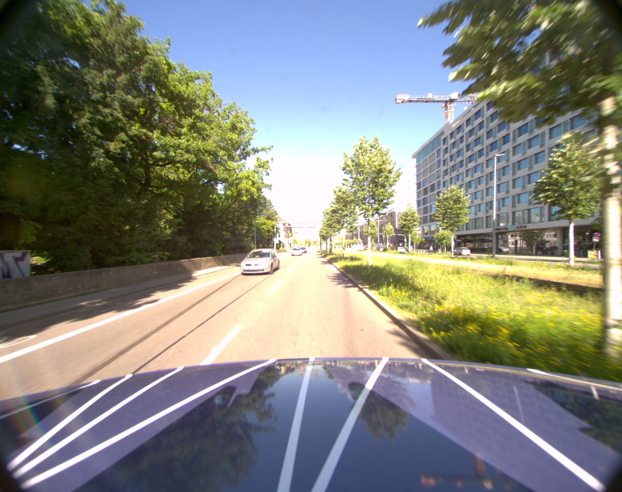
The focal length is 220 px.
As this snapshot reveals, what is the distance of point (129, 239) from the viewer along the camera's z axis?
383 inches

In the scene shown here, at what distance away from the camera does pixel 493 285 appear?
269 inches

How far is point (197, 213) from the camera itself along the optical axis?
17705 mm

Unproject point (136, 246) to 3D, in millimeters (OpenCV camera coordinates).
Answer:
(-7945, -68, 9867)

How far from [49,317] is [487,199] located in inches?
2273

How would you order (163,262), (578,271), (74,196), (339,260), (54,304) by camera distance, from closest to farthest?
1. (578,271)
2. (54,304)
3. (74,196)
4. (163,262)
5. (339,260)

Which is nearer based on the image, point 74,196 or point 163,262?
point 74,196

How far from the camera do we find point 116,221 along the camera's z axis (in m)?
8.41

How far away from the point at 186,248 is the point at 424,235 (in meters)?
73.4

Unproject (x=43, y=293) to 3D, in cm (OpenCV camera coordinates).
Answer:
(-743, 124, 603)

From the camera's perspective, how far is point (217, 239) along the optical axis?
1881cm

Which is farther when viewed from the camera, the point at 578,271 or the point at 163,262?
the point at 163,262

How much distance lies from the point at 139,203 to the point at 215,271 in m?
6.45

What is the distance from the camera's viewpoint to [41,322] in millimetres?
5218

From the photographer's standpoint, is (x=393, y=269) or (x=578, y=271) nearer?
(x=578, y=271)

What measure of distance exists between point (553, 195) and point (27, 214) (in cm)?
2250

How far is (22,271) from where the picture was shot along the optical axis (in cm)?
639

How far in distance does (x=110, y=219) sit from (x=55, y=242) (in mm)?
1622

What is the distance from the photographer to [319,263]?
19843 mm

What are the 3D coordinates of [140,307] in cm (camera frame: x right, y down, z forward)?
(-512, 177, 650)

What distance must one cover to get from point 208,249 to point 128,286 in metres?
9.10

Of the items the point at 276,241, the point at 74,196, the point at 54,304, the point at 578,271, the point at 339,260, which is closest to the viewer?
the point at 578,271

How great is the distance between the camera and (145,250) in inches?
432
